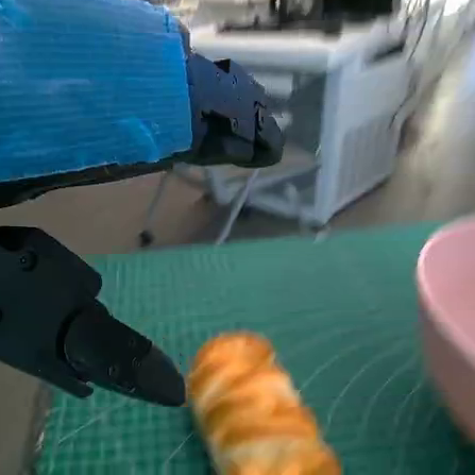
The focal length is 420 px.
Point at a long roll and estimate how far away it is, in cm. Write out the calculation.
Position in the image: (254, 410)
Edge pixels: (205, 443), (299, 394)
Apparent size = sqrt((299 - 205)**2 + (443 - 394)**2) = 106 px
True size ~ 6.1 cm
Depth = focal length * true size / apparent size = 420 * 6.1 / 106 = 24.2 cm
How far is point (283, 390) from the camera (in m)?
0.239
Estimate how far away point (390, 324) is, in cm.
33.4
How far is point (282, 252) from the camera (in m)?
0.429
